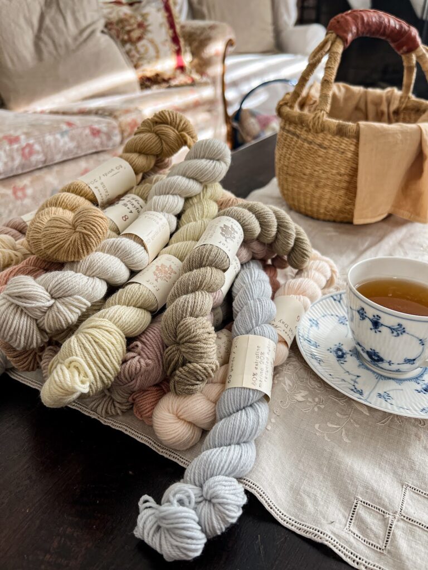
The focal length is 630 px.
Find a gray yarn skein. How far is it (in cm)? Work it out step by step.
Position in the image: (220, 447)
Opposite edges: (177, 559), (266, 276)
Size in pixels = √((266 − 177)² + (559 − 276)²) = 297 px
True size ≈ 23.5 cm
Distance from the camera = focal length × true size ÷ size in pixels = 630 × 23.5 ÷ 297 = 49.8 cm
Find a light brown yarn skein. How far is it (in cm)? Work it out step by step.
Position in the image: (208, 280)
Opposite edges: (165, 369), (275, 207)
Size in pixels = √((275 − 165)² + (369 − 207)²) = 196 px
True size ≈ 18.4 cm
Distance from the camera = focal length × true size ÷ size in pixels = 630 × 18.4 ÷ 196 = 59.1 cm
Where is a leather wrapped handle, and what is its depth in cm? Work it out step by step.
Position in the image: (376, 29)
Opposite edges: (330, 20), (419, 38)
Size in pixels = √((419 − 330)² + (38 − 20)²) = 91 px
True size ≈ 12.7 cm
Distance from the camera = focal length × true size ÷ size in pixels = 630 × 12.7 ÷ 91 = 87.9 cm
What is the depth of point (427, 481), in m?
0.528
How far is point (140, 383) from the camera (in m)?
0.561
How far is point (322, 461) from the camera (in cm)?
54.2
